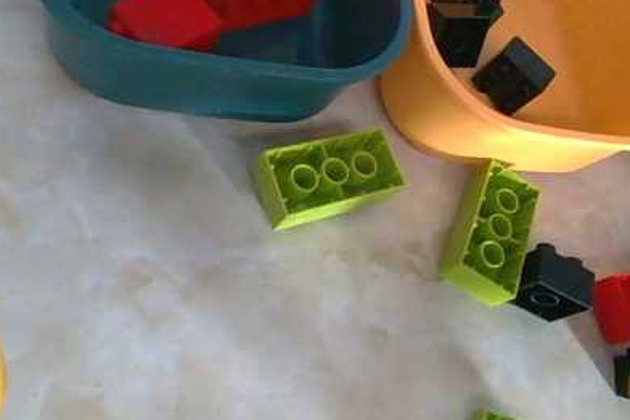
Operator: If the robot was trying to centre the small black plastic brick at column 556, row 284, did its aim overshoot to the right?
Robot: No.
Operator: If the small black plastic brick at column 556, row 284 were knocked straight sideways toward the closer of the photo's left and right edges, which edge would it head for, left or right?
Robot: Right.
